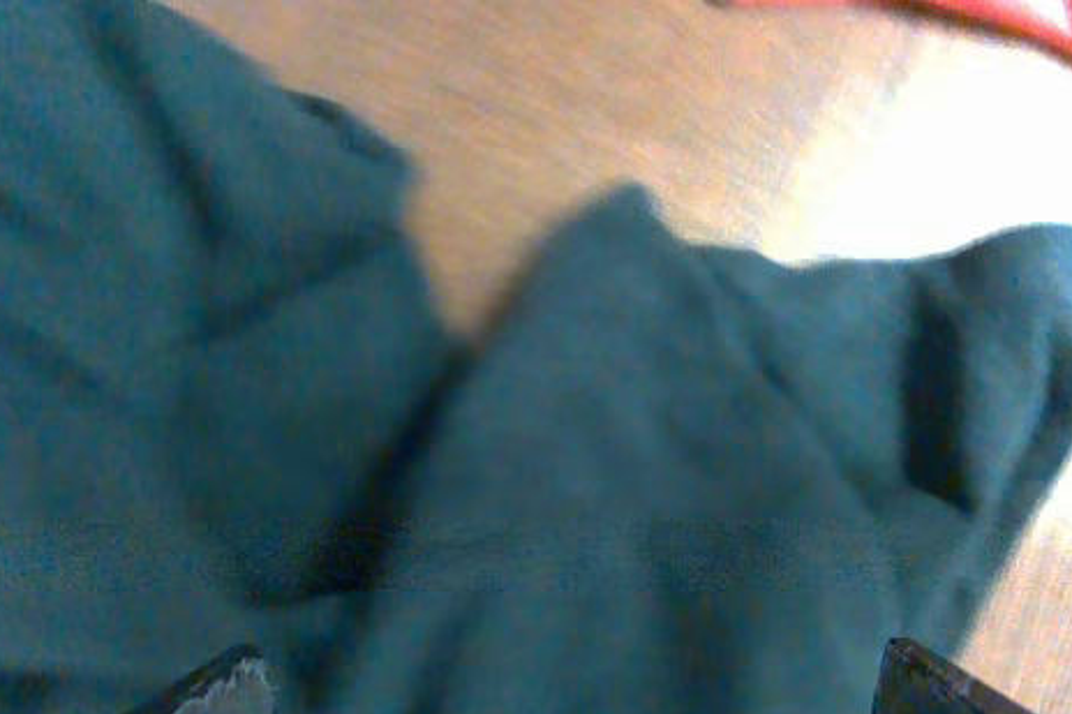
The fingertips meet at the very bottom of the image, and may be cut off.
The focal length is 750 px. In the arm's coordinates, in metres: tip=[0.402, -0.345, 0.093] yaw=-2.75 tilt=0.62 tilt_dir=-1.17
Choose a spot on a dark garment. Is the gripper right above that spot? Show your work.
Dark garment: pixel (569, 553)
Going straight down, the gripper lands at: (575, 623)
Error right in the picture ~ -0.002 m
Error up in the picture ~ 0.015 m
Picture right, in the arm's axes = (cos(yaw), sin(yaw)) = (cos(-2.75), sin(-2.75)) = (-0.924, -0.382)
Picture up, in the arm's axes = (-sin(yaw), cos(yaw)) = (0.382, -0.924)
Move = error right * picture right + error up * picture up = -0.002 * (-0.924, -0.382) + 0.015 * (0.382, -0.924) = (0.008, -0.013) m
Target = tip + move = (0.402, -0.345) + (0.008, -0.013) = (0.410, -0.358) m
Distance to move = sqrt(0.008**2 + (-0.013)**2) = 0.015 m
Lined up (within 0.02 m)? 0.015 < 0.02, so yes
